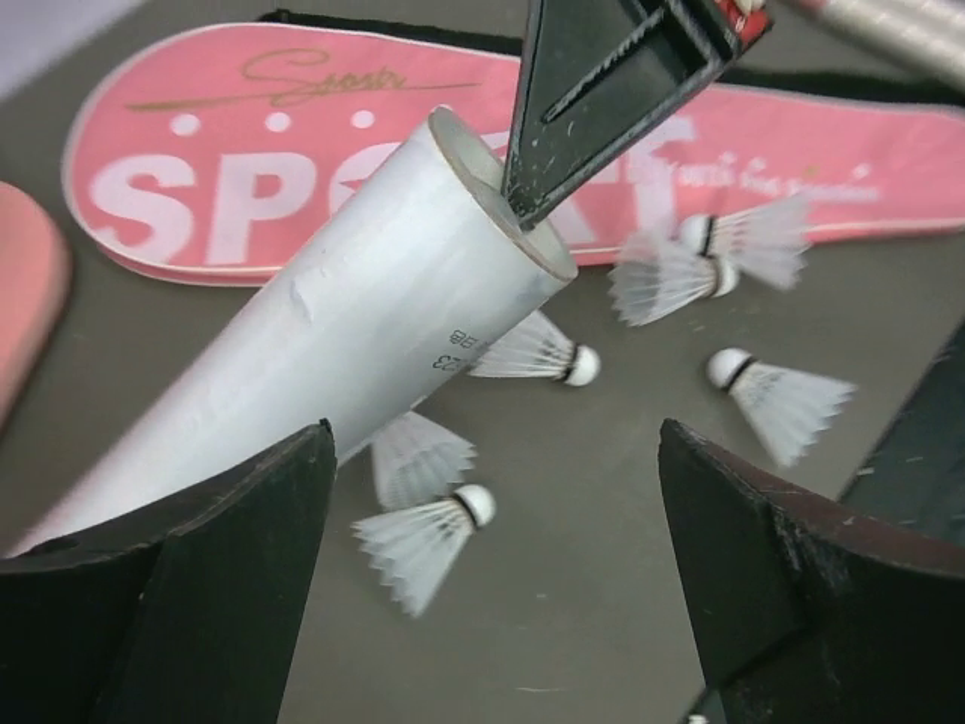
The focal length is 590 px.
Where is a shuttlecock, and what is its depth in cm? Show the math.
Pixel: (789, 406)
Edges: (731, 348), (822, 430)
Apparent size = √((822 - 731)² + (430 - 348)²) = 122 px
Actual size ≈ 7.4 cm
Depth = focal length · actual size / apparent size = 590 · 7.4 / 122 = 35.8 cm
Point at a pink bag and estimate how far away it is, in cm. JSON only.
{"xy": [222, 144], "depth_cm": 44.9}
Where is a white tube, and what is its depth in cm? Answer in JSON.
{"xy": [424, 263], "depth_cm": 15.6}
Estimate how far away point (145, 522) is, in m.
0.09
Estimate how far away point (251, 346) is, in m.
0.19
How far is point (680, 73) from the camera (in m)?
0.18
